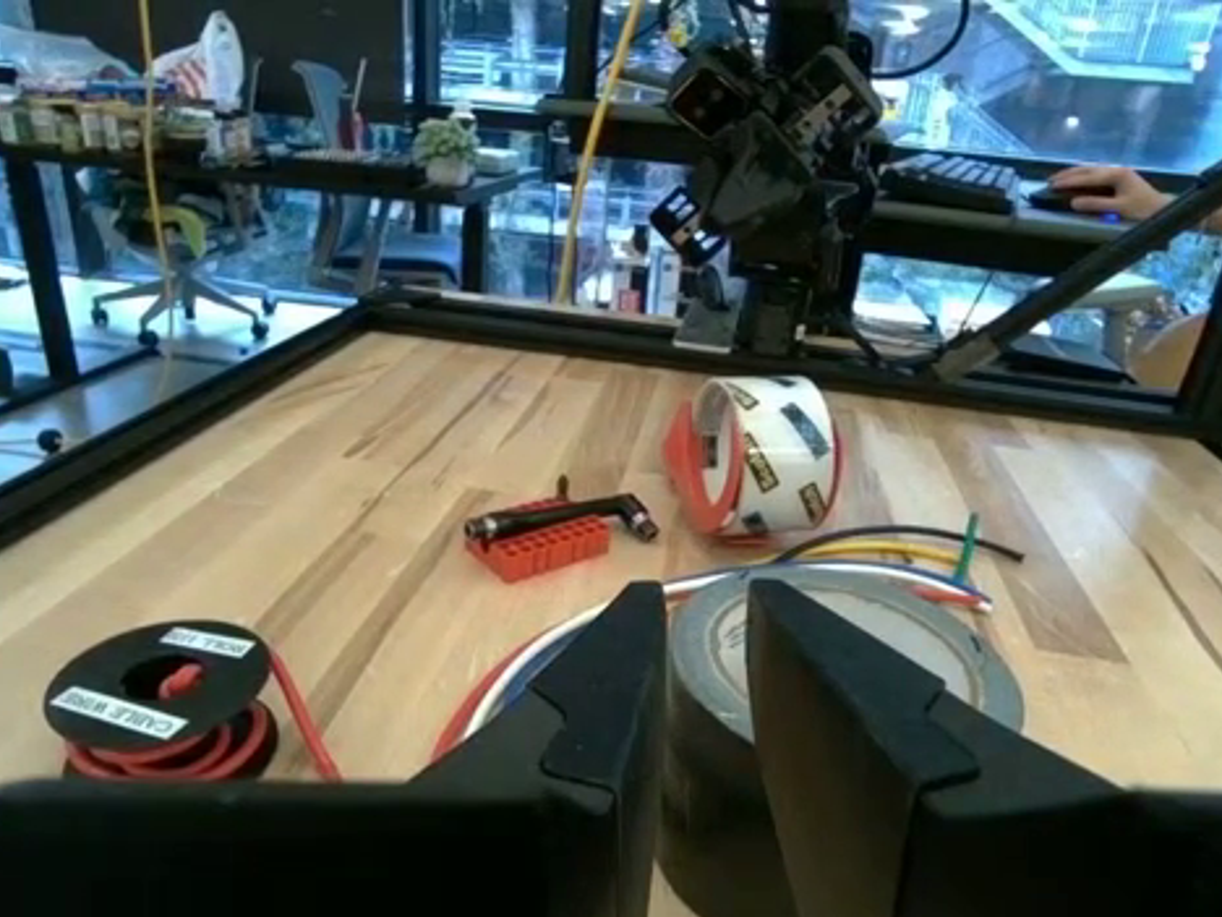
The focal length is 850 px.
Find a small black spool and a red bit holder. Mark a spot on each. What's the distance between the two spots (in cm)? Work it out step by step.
Small black spool: pixel (105, 706), depth ~ 26.9 cm
Red bit holder: pixel (552, 547), depth ~ 42.8 cm
Offset across the image ~ 13.7 cm
Depth offset = 42.8 - 26.9 = 15.9 cm
Distance = sqrt(offset across the image**2 + depth offset**2) = sqrt(13.7**2 + 15.9**2) = 21.0 cm
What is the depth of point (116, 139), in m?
2.09
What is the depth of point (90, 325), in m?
3.36
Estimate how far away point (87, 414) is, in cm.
260.1
